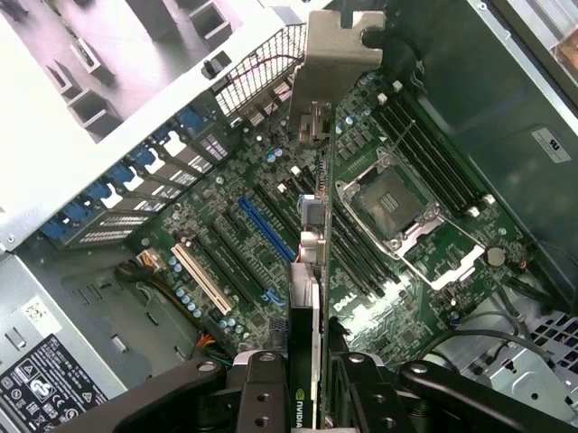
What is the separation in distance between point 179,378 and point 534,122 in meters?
0.288

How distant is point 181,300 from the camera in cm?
36.4

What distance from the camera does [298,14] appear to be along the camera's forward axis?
0.234m

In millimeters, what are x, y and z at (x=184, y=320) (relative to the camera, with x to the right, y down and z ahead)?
(-104, 101, 358)

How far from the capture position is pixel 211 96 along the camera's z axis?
0.269 metres

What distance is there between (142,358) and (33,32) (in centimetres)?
36.9

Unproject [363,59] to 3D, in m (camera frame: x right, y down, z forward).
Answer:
(0.024, -0.051, 0.111)

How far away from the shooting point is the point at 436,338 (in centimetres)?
36.8

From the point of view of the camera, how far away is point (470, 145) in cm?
34.8

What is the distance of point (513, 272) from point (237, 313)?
290 mm

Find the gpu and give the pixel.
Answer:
(310,298)

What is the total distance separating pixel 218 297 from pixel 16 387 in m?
0.169

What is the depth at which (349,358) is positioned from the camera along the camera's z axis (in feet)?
0.354

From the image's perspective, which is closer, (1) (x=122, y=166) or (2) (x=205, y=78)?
(2) (x=205, y=78)

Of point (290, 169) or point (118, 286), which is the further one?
point (290, 169)

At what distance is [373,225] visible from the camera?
0.367 metres

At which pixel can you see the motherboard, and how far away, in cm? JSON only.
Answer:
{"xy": [406, 225], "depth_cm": 36.6}

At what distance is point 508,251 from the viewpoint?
0.364m
